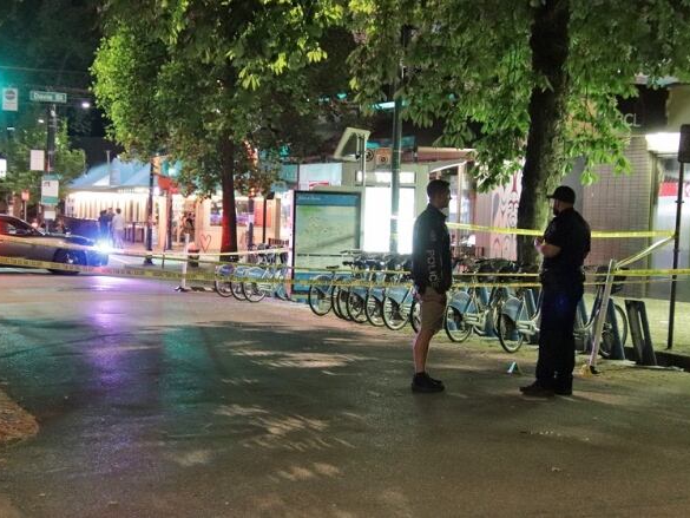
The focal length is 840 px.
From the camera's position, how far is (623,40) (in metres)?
10.7

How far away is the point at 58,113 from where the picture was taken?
59.1m

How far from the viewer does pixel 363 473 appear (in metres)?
5.34

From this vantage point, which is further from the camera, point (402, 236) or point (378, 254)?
point (402, 236)

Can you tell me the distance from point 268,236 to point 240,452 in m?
27.9

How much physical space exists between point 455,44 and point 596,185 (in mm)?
7267

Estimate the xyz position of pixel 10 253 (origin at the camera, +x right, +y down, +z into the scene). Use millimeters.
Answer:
(-8329, -146, 20792)

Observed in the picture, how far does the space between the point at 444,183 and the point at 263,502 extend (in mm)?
3936

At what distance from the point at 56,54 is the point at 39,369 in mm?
52631

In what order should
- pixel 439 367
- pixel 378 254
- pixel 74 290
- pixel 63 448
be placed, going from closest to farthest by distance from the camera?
pixel 63 448 < pixel 439 367 < pixel 378 254 < pixel 74 290

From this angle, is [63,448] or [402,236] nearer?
[63,448]

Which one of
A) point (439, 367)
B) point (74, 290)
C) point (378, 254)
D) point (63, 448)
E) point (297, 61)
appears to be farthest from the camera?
point (74, 290)

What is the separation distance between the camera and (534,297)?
11.4m

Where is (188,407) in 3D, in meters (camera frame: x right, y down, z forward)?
(-1.34, 1.27, 7.14)

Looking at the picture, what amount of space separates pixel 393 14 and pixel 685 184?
304 inches

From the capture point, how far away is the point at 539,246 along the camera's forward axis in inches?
316

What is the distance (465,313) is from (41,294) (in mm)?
9064

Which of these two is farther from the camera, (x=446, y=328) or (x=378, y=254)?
(x=378, y=254)

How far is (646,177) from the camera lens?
17.2 m

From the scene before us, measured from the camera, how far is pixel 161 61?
2377 cm

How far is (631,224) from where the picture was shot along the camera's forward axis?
17.4 m

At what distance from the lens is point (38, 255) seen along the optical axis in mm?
21330

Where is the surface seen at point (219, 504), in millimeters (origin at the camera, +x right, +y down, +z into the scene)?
(-705, 1384, 4730)
